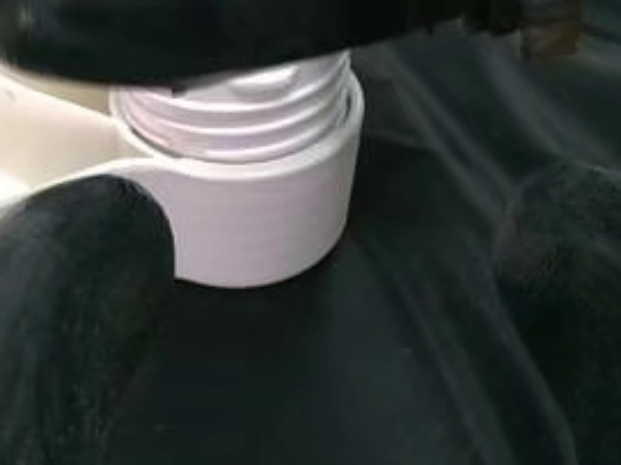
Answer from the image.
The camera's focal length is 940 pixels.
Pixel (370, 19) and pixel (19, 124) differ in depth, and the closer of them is pixel (370, 19).
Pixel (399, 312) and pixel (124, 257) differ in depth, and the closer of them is pixel (124, 257).
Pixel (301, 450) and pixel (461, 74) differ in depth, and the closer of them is pixel (301, 450).
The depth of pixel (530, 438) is 7.1 inches.
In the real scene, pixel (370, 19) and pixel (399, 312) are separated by 3.3 inches, point to point.
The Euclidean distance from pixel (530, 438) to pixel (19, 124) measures 4.5 inches.
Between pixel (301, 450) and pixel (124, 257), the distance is 3.7 inches.
